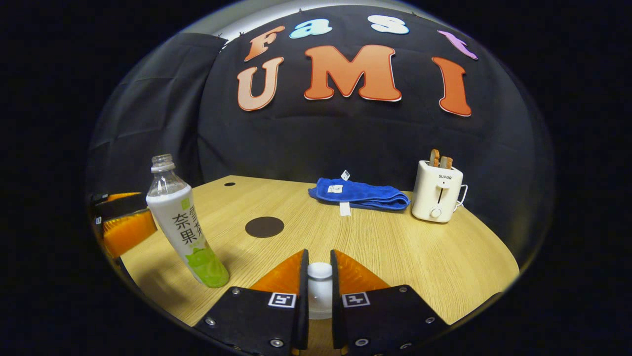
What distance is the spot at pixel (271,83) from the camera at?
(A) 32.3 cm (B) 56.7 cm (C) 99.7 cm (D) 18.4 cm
B
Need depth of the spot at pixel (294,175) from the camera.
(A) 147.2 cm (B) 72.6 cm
B
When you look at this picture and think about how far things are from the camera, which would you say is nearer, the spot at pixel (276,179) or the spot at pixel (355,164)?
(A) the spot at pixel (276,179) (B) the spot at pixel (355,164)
B
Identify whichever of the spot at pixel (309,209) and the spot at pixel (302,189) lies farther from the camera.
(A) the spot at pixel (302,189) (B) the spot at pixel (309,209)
A
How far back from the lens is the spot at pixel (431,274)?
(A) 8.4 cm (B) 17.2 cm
B
